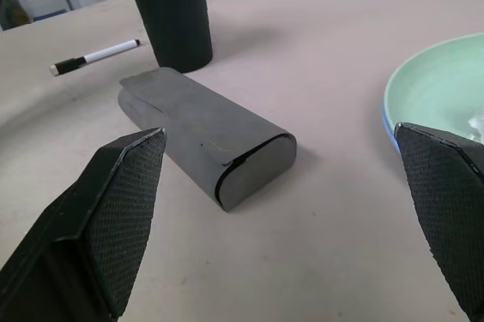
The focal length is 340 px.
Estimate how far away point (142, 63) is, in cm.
39.5
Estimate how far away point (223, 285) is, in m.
0.159
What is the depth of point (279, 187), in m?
0.205
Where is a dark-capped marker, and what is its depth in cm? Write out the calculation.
Pixel: (95, 57)
Endpoints: (51, 72), (139, 40)
Apparent size = √((139 - 51)² + (72 - 40)²) = 94 px
True size ≈ 10.9 cm
Distance = focal length × true size / apparent size = 340 × 10.9 / 94 = 39.4 cm
